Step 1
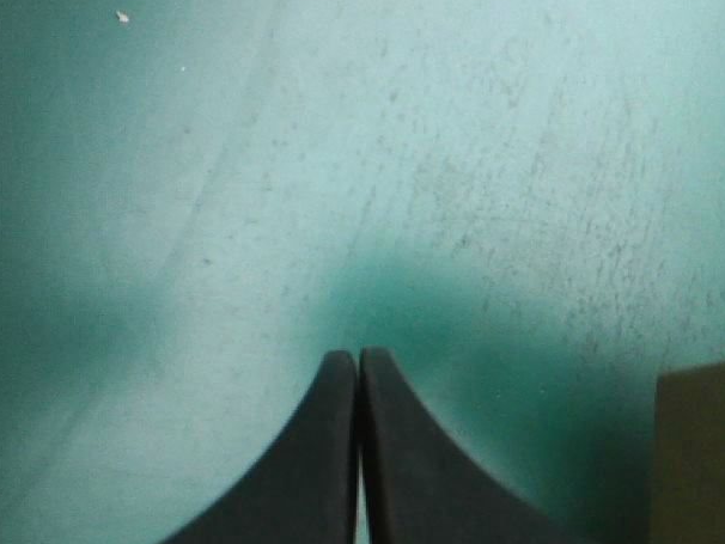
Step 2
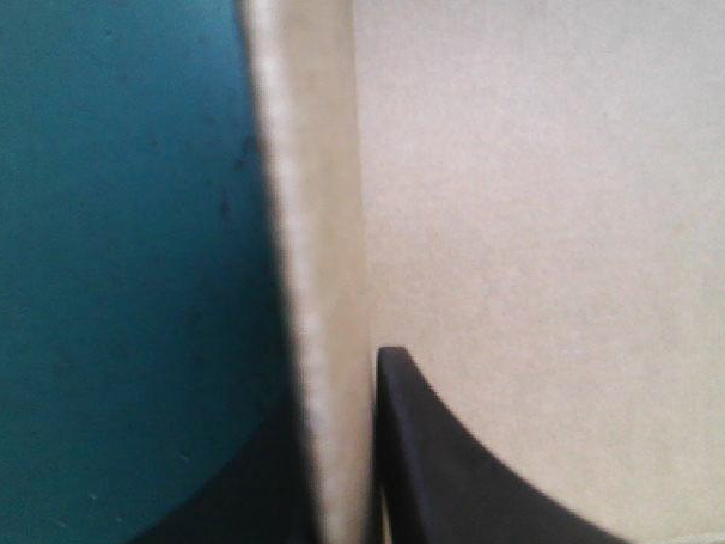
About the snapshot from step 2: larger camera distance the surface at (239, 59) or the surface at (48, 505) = The surface at (48, 505).
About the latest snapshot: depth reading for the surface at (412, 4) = 6.3 inches.
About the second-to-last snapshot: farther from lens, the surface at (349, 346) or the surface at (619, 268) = The surface at (619, 268).
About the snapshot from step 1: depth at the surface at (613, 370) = 14.1 inches.
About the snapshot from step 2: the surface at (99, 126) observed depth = 6.3 inches.
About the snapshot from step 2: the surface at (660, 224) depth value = 7.1 inches.
